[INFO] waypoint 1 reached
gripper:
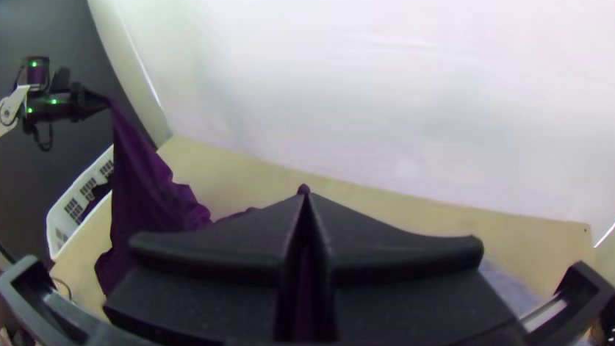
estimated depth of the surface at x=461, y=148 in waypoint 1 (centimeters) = 45.3
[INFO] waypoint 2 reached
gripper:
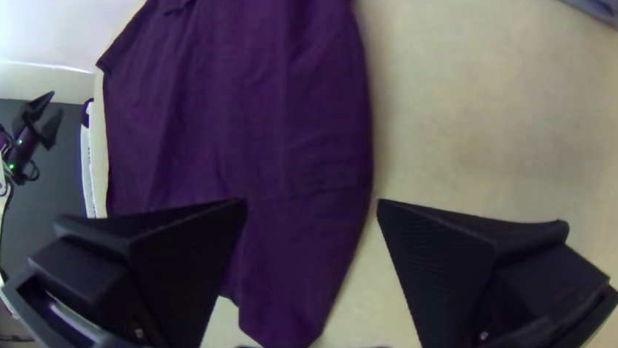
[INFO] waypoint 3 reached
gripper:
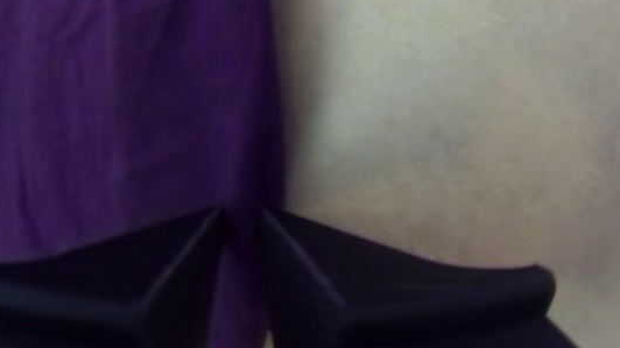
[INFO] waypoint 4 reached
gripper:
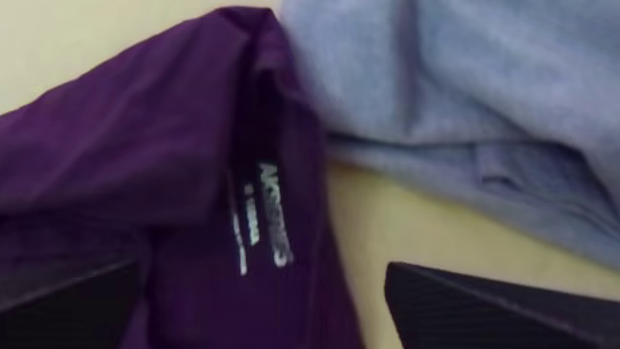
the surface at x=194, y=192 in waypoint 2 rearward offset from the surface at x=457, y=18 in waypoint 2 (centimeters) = 13.9
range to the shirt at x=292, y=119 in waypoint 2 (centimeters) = 16.6
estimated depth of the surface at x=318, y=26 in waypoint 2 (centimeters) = 15.3
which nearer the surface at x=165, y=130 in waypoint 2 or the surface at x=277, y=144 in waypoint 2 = surface at x=277, y=144 in waypoint 2
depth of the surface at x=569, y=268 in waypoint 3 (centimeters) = 9.0
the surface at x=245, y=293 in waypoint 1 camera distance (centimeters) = 4.0
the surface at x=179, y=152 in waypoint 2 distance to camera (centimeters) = 26.1
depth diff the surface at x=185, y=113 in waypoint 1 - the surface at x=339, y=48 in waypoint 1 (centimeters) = 52.0
